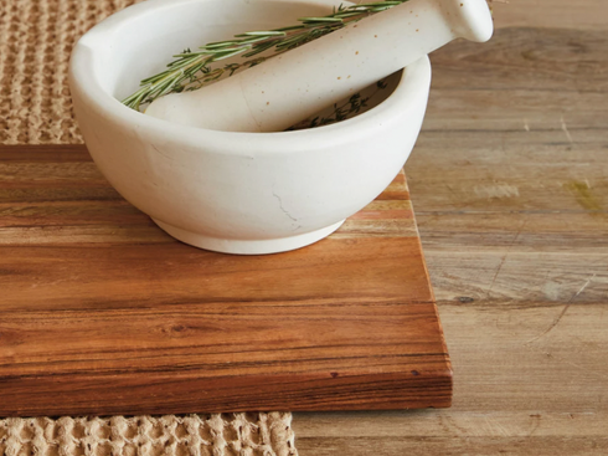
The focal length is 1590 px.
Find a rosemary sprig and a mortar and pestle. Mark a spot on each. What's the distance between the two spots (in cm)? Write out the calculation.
Rosemary sprig: at (313, 29), depth ≈ 75.7 cm
Mortar and pestle: at (248, 109), depth ≈ 73.4 cm
Offset in the image plane ≈ 5.0 cm
Depth offset = 75.7 - 73.4 = 2.3 cm
Straight-line distance = √(offset in the image plane² + depth offset²) = √(5.0² + 2.3²) = 5.5 cm
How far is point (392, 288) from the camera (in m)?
0.716
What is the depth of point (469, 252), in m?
0.770
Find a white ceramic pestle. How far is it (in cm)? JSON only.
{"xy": [335, 61], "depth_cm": 71.6}
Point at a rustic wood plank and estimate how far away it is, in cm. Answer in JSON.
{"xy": [40, 296], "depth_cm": 71.4}
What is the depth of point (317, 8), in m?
0.771
